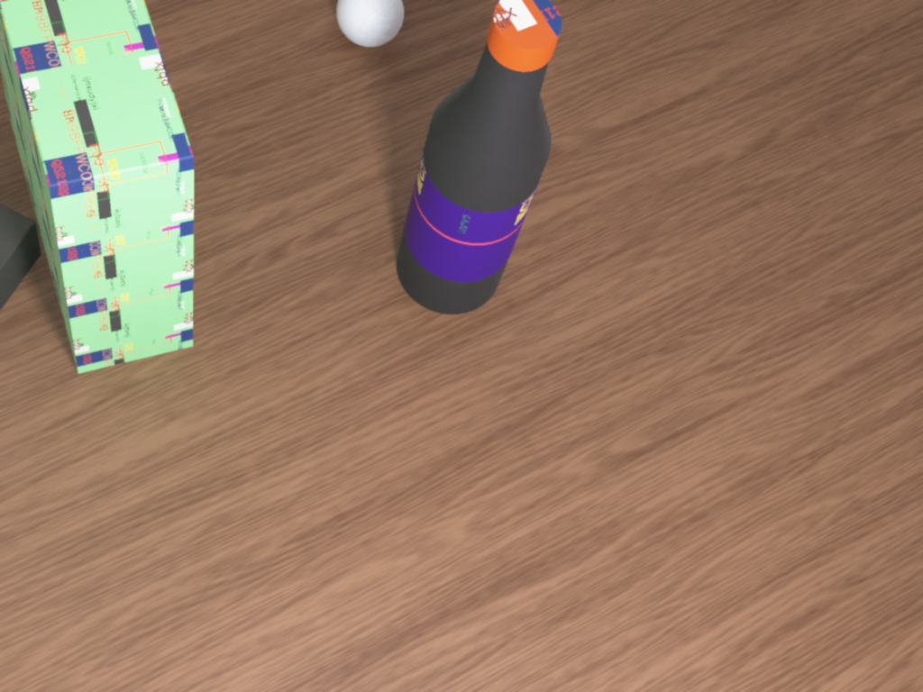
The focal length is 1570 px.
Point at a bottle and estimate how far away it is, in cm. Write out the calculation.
Pixel: (480, 166)
Edge pixels: (427, 139), (543, 169)
Size in the image = sqrt((543 - 427)^2 + (169 - 139)^2) = 120 px
Real size ≈ 5.8 cm
Distance = focal length * real size / size in the image = 1570 * 5.8 / 120 = 75.9 cm
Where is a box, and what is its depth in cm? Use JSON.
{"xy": [104, 172], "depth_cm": 65.7}
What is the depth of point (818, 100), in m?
0.976
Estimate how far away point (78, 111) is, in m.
0.667
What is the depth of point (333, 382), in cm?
84.5
